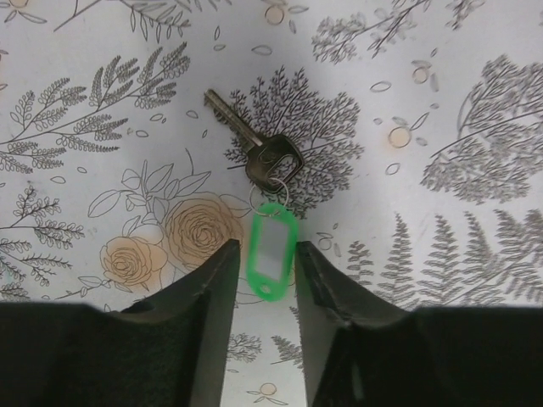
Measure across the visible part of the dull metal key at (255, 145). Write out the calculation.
Real size: about 5.1 cm
Edges: (204, 96), (290, 179)
Size in the image = sqrt((290 - 204)^2 + (179 - 96)^2) = 120 px
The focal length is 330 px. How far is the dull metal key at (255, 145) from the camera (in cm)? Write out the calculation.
Distance = focal length * real size / size in the image = 330 * 5.1 / 120 = 14.0 cm
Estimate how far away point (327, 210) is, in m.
0.150
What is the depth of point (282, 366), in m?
0.172
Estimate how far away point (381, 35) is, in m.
0.132
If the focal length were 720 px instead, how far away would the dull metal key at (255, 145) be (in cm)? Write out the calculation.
Distance = focal length * real size / size in the image = 720 * 5.1 / 120 = 30.6 cm
